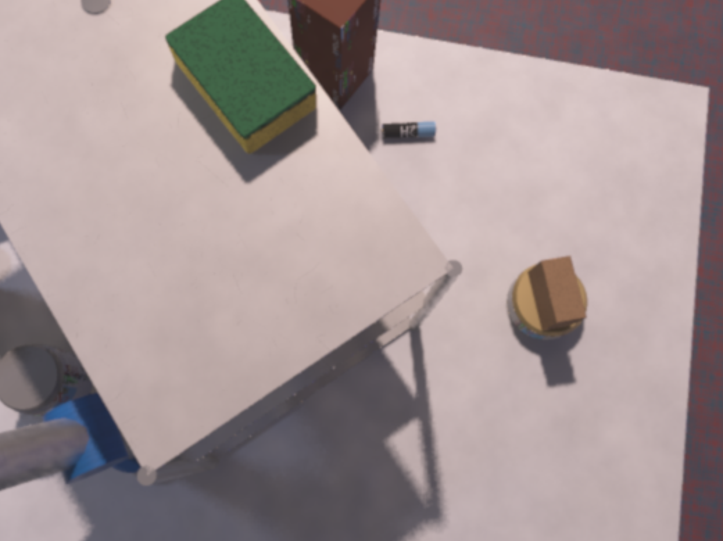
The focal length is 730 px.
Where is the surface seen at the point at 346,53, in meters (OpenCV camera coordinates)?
(-0.017, -0.235, 0.778)

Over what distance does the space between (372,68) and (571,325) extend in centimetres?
39.5

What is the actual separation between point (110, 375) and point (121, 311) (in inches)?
1.88

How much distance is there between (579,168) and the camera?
894mm

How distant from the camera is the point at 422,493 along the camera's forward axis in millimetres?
803

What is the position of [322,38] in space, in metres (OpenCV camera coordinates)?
(-0.041, -0.247, 0.761)

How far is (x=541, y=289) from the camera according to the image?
2.577 feet

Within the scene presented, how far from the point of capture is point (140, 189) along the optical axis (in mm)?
566

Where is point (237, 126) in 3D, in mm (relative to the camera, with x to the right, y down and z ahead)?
(-93, -108, 541)

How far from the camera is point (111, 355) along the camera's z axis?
1.760ft

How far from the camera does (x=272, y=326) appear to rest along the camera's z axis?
54.6 cm

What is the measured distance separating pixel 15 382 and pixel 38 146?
0.27m

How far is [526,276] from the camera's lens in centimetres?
82.5

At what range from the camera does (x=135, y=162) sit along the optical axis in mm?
571

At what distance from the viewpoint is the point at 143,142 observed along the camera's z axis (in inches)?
22.64
